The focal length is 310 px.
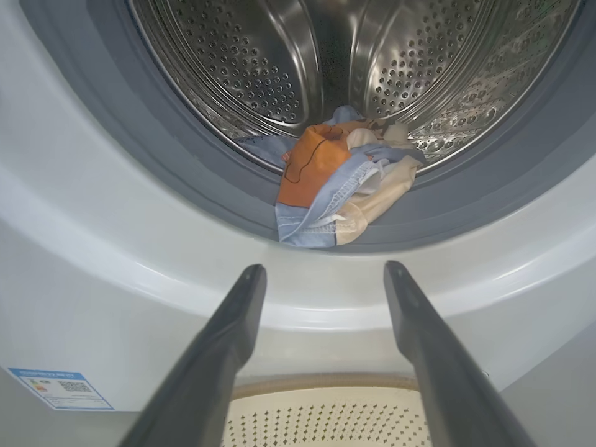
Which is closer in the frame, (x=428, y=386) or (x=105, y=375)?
(x=428, y=386)

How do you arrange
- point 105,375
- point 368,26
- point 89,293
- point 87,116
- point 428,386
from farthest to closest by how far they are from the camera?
point 368,26 > point 105,375 > point 89,293 > point 87,116 > point 428,386

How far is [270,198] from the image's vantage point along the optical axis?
0.671 ft

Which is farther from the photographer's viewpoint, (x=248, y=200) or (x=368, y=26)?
(x=368, y=26)

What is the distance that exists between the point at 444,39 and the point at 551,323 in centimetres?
40.0

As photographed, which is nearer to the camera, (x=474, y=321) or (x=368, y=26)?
(x=474, y=321)

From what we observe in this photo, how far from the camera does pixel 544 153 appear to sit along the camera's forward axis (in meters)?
0.177

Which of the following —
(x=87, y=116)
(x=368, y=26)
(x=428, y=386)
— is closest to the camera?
(x=428, y=386)

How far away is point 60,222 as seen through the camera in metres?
0.187

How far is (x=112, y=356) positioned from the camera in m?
0.271

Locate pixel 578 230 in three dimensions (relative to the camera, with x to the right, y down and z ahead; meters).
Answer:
(0.216, 0.005, 0.206)

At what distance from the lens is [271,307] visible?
25.4cm

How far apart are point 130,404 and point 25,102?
0.320 meters

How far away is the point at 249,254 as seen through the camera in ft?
0.730

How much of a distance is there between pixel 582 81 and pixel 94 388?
47.5cm

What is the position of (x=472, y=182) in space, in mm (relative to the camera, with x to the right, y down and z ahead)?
(128, -30, 209)

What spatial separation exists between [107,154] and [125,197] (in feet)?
0.090

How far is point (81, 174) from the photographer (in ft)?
0.572

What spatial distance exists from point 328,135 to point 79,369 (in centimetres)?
29.9

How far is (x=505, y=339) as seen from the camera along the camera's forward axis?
0.961ft

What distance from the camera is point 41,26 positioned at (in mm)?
129

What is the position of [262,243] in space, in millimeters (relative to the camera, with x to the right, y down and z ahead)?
(-24, 14, 217)

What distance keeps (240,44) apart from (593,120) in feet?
1.322
